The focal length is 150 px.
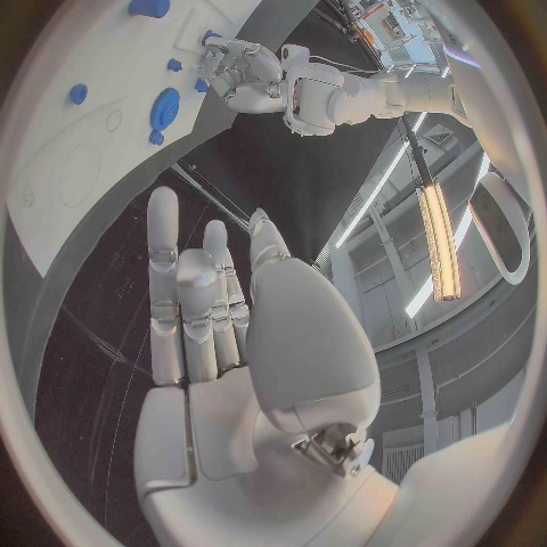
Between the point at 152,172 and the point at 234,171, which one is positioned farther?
the point at 234,171

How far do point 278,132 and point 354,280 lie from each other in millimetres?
2402

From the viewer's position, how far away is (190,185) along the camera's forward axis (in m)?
0.770

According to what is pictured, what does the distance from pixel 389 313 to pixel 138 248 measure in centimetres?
305.0

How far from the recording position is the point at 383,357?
142.4 cm

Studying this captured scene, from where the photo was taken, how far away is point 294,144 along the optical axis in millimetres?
962

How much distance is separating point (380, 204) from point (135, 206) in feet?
11.765

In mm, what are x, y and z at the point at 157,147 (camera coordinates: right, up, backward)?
(-207, 188, -207)

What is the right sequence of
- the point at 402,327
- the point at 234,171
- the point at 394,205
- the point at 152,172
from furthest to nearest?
the point at 394,205 → the point at 402,327 → the point at 234,171 → the point at 152,172

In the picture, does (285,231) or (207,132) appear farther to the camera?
(285,231)

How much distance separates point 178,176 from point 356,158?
1.366 metres

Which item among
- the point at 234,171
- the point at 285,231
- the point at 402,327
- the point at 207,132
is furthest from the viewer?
the point at 402,327

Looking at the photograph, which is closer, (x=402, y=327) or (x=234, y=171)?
(x=234, y=171)

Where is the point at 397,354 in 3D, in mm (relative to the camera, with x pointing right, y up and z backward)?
(1475, -755, -1297)

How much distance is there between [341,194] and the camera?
1207 mm

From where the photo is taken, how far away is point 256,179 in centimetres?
104.6

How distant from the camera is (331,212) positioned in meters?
1.280

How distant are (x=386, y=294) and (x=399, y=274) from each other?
59.1cm

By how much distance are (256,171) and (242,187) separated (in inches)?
5.61

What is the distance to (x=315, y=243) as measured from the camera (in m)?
1.406

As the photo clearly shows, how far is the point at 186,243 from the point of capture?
72.8 cm

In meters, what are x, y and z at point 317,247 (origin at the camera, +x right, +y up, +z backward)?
(0.474, 0.193, -1.435)

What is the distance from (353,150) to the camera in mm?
1033
